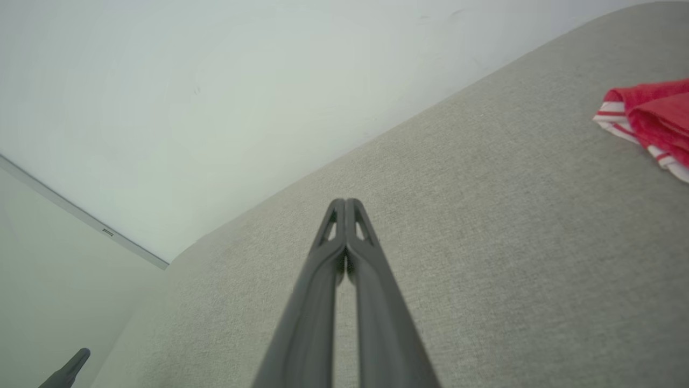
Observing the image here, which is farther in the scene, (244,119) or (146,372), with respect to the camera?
(244,119)

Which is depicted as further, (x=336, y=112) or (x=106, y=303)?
(x=106, y=303)

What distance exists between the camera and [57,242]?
852mm

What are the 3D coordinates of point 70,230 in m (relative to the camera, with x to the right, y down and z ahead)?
(-0.998, 0.146, 0.910)

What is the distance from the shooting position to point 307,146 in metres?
0.681

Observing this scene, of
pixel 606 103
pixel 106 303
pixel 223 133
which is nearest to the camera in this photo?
pixel 606 103

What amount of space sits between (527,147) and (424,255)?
0.466ft

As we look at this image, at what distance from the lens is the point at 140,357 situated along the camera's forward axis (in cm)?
40.2

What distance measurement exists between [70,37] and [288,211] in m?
0.686

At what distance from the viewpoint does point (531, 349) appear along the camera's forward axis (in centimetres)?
14.8

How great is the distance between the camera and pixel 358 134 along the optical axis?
2.130ft

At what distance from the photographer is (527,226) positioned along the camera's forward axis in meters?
0.193

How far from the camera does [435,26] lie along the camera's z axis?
0.503 meters

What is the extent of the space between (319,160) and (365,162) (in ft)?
1.002

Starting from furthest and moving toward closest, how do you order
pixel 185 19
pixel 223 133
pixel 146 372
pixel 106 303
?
pixel 106 303
pixel 223 133
pixel 185 19
pixel 146 372

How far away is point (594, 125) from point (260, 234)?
0.448 metres

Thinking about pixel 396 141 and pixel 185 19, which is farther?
pixel 185 19

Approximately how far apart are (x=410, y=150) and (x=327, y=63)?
32.5 centimetres

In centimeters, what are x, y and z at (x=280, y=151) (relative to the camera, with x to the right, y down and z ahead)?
(-16.7, -10.7, 69.9)

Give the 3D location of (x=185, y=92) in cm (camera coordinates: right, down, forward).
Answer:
(-38.5, -24.0, 63.2)

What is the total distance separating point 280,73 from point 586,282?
609 mm

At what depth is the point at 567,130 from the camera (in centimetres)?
23.1

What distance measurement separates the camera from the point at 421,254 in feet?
0.751
